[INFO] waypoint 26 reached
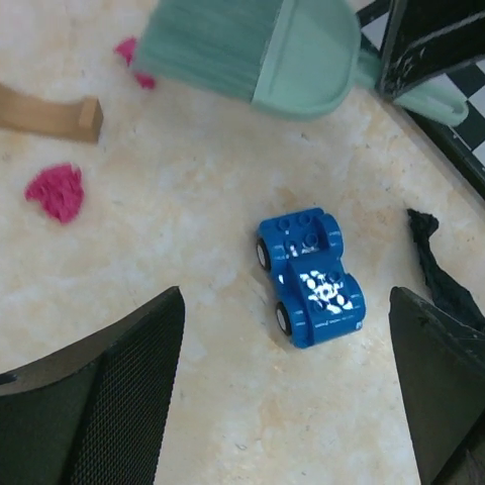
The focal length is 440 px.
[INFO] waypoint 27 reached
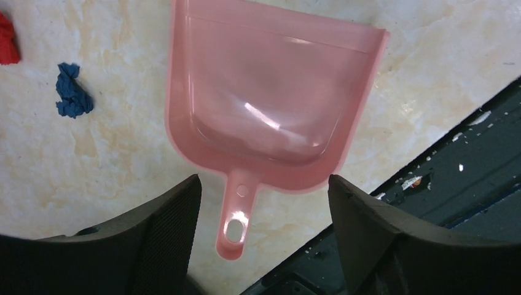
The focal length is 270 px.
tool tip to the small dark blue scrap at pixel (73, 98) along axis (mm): 99
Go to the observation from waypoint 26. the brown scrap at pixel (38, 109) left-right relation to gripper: left
